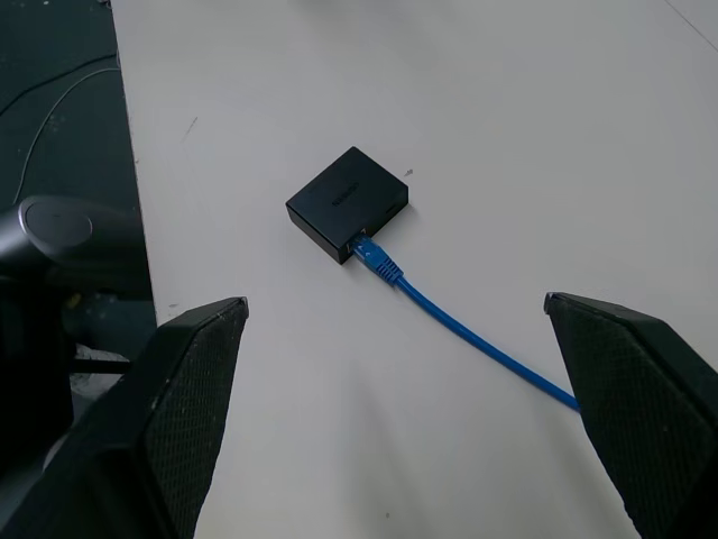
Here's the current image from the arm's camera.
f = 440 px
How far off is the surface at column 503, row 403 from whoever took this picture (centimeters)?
Looks like 20.0 centimeters.
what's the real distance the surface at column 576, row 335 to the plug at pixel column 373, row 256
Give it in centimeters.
The distance is about 14.8 centimeters.
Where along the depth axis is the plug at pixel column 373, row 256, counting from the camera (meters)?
That's 0.232 meters.
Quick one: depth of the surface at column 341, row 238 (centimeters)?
That's 23.2 centimeters.
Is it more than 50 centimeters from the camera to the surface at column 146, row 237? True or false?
false
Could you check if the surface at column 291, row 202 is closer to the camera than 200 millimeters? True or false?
false
